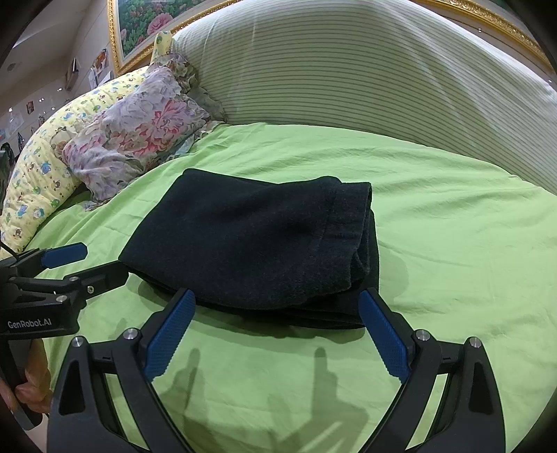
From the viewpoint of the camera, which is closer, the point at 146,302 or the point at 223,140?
the point at 146,302

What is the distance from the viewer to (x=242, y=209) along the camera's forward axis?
200 mm

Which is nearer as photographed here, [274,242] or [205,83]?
[274,242]

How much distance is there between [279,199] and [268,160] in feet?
0.61

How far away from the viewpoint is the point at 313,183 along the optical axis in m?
0.19

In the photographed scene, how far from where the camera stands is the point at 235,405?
0.415 feet

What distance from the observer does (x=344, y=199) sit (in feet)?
0.56

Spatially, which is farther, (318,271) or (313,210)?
(313,210)

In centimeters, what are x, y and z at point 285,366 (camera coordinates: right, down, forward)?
(0.8, 10.9, 14.8)

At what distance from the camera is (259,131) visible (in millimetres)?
425

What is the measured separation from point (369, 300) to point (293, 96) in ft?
1.40

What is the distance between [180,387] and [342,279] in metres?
0.16

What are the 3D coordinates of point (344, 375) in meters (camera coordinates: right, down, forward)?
(0.054, 0.116, 0.138)

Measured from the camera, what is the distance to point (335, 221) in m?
0.16

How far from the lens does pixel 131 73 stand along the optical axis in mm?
456

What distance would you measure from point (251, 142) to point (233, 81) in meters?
0.19

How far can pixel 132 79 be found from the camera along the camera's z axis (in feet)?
1.44

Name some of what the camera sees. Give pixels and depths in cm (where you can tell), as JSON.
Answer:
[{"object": "yellow quilt", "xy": [31, 188]}, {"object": "folded pants", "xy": [243, 240], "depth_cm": 17.7}]
